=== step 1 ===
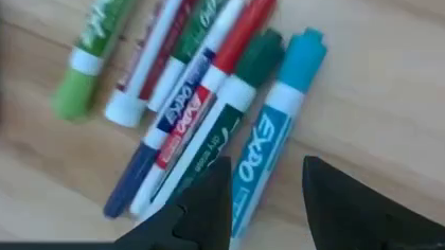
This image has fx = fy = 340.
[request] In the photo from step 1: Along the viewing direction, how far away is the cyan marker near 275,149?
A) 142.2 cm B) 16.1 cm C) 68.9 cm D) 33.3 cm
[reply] B)
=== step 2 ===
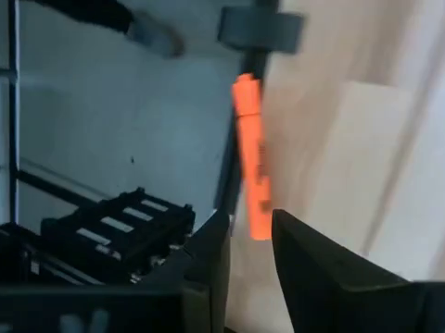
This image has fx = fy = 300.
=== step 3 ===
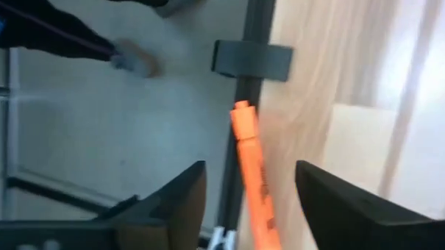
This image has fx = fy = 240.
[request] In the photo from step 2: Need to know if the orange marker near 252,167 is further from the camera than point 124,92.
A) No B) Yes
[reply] A)
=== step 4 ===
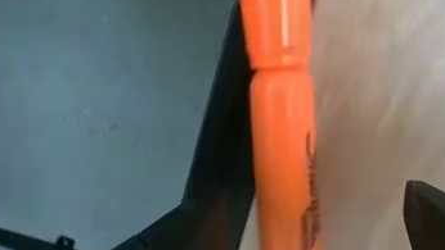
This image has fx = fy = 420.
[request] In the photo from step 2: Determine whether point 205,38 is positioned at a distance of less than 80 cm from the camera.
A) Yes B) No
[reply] B)
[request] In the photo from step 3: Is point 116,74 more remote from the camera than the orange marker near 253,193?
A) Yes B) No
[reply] A)
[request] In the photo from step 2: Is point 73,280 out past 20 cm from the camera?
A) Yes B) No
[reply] A)
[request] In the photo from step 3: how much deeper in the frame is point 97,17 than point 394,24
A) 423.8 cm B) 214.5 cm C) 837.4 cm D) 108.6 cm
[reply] D)
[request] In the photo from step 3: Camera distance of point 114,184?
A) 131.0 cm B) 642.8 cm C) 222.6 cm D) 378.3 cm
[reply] A)
